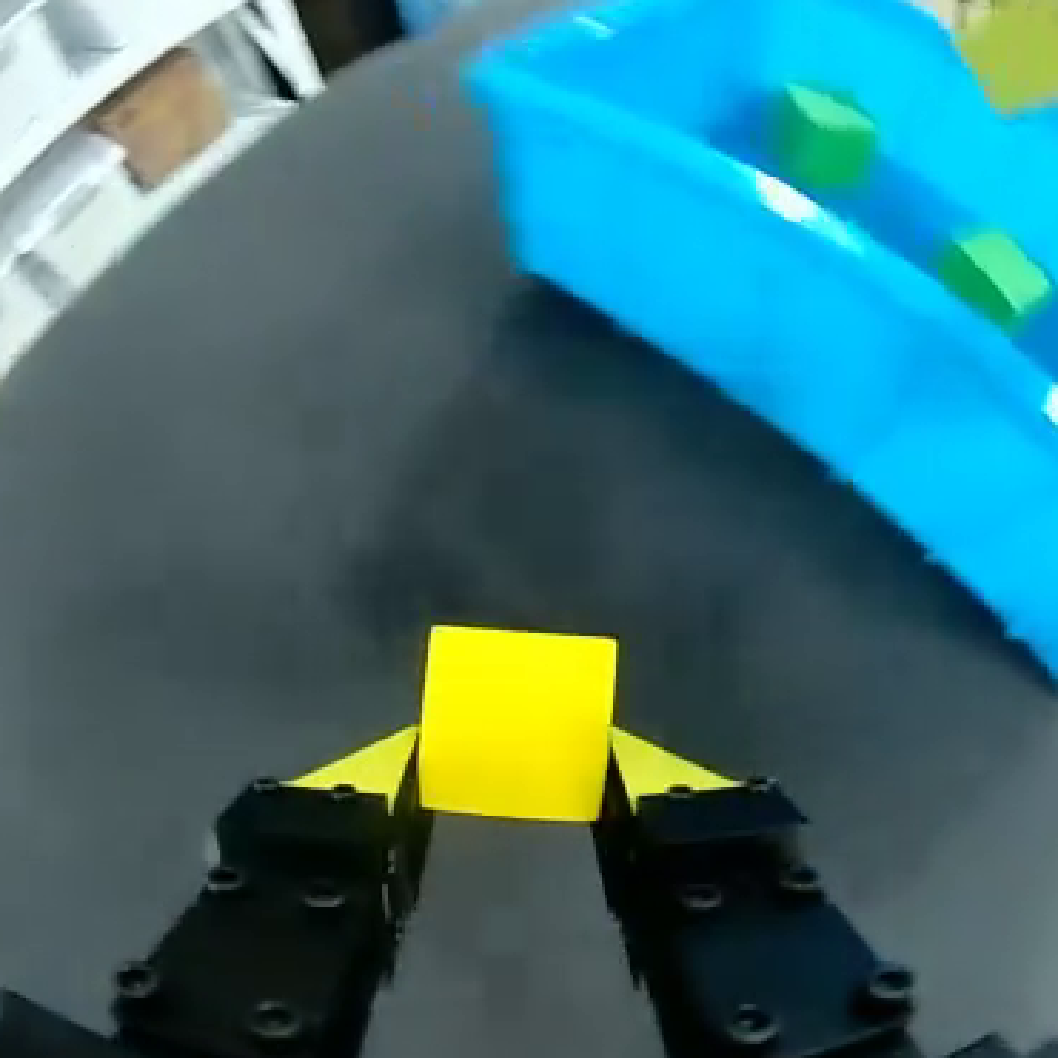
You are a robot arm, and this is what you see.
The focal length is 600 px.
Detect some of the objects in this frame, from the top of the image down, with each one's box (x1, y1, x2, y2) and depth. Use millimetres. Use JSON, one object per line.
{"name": "brown cardboard box", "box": [88, 48, 228, 188], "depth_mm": 1014}
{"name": "green cube", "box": [773, 86, 878, 194], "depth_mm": 153}
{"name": "white storage bin", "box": [14, 137, 145, 291], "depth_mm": 925}

